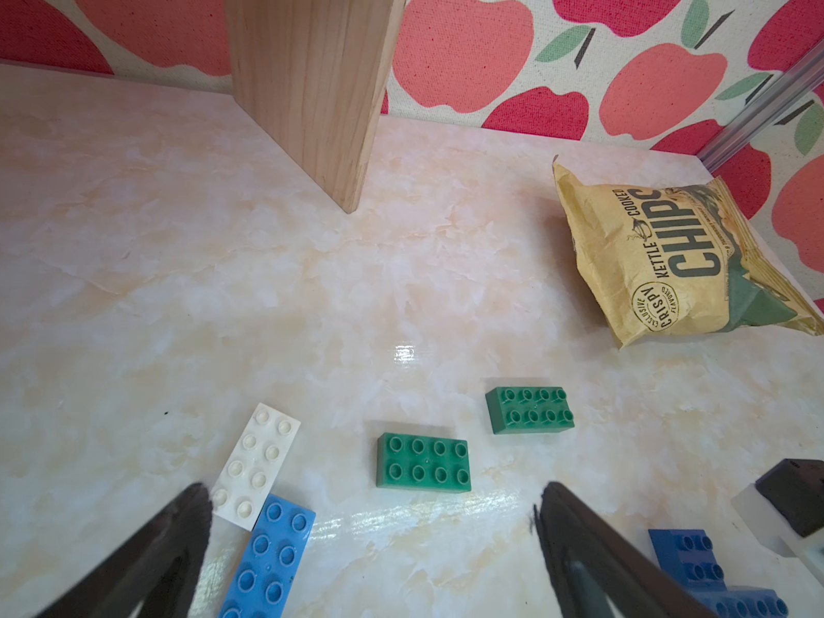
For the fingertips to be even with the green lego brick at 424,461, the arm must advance 11 centimeters.
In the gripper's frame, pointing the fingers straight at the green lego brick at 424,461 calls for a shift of 3 centimeters to the right and 11 centimeters down.
